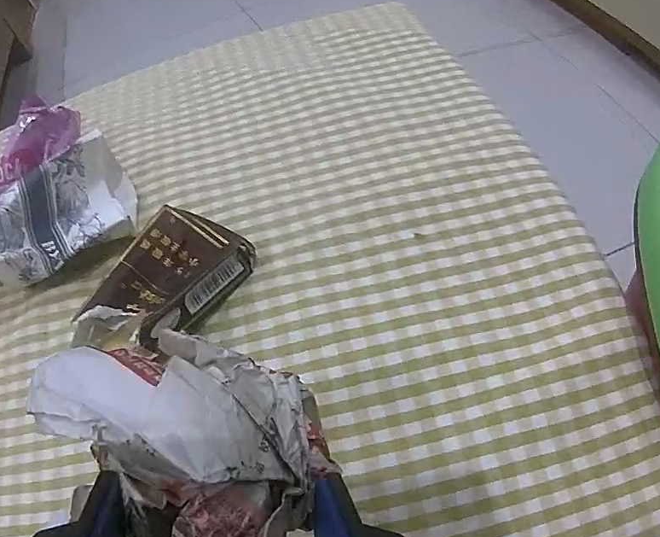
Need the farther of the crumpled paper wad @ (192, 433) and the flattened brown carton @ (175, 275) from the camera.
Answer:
the flattened brown carton
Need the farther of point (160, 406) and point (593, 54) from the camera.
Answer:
point (593, 54)
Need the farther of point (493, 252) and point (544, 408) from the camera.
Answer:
point (493, 252)
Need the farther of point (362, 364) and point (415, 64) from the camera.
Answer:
point (415, 64)
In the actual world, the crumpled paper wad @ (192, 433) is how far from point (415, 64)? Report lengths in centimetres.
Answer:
29.9 cm
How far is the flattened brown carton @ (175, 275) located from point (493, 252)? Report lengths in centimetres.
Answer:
14.1 cm
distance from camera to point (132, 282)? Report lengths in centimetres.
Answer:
21.9 cm
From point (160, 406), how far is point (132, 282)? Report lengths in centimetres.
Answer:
13.5 cm
